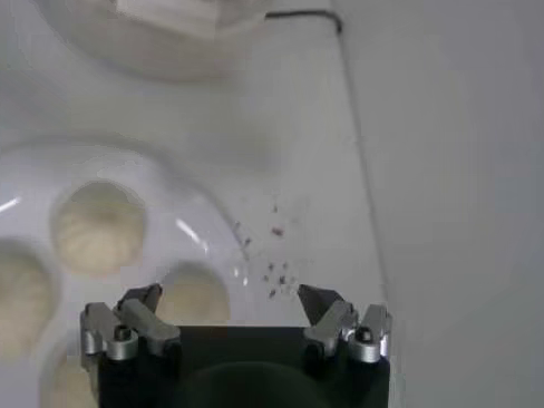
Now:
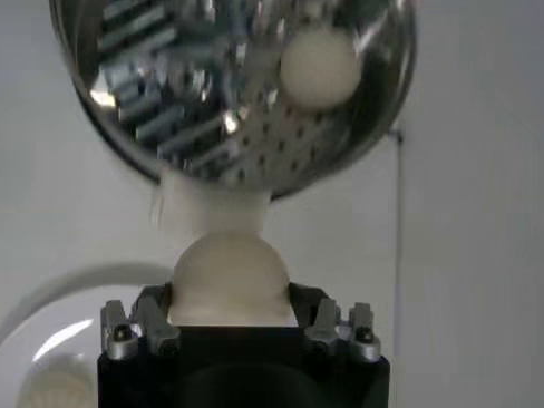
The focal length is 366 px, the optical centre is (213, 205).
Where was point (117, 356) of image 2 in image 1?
on the gripper
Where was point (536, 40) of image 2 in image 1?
out of view
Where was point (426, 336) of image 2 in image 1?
[421, 183]
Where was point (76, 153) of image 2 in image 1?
out of view
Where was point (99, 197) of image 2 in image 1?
[44, 40]
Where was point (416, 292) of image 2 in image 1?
[402, 145]
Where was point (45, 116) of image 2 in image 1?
out of view
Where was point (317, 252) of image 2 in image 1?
[300, 108]
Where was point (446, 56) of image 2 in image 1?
out of view
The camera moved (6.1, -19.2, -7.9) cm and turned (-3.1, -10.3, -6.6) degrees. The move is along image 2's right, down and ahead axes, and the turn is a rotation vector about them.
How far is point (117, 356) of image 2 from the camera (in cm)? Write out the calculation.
In image 1: it moves with the camera, so can't triangulate
Depth ~ 14.1 cm
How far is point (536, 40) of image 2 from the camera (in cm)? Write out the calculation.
In image 1: out of view, so can't triangulate
Depth ~ 61.5 cm
